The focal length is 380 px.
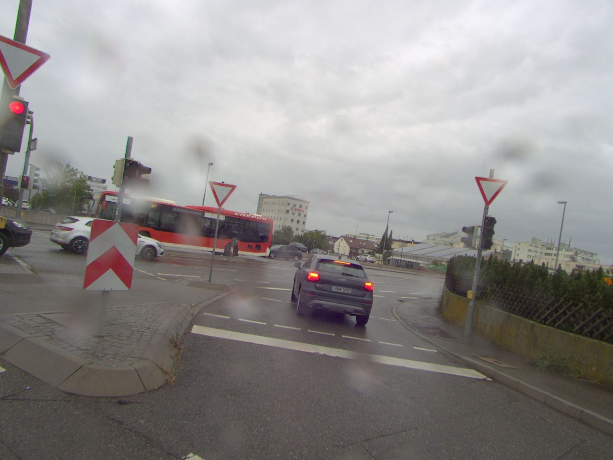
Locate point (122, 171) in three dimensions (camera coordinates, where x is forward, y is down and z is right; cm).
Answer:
(856, -125, -411)

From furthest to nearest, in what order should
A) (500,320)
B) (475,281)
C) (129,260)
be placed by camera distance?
(475,281) > (500,320) > (129,260)

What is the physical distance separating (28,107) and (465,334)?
10.7 metres

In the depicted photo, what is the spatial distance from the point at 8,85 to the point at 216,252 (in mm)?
20112

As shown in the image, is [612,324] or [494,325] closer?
[612,324]

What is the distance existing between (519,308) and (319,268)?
4.72 m

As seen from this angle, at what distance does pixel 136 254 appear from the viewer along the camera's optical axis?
4405 millimetres

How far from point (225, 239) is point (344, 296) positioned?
1880 centimetres

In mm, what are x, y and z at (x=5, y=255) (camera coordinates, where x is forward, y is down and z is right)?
(11457, 725, -8968)

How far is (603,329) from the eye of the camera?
6.48 m

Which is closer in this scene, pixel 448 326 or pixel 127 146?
pixel 127 146

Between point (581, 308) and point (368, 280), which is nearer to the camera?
point (581, 308)

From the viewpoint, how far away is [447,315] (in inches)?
487

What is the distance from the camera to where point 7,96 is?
627cm

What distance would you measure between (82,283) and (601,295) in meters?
10.6

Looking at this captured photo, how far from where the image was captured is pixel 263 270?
20.8 m

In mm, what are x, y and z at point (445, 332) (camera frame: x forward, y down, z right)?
(12377, 3291, 4627)

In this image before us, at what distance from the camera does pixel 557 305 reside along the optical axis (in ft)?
24.3

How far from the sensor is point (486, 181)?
32.1 ft

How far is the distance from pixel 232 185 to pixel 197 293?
338 centimetres

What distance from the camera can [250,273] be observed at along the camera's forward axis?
720 inches

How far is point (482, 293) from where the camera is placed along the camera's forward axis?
10.7 metres

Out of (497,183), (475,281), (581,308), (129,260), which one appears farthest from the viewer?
(475,281)
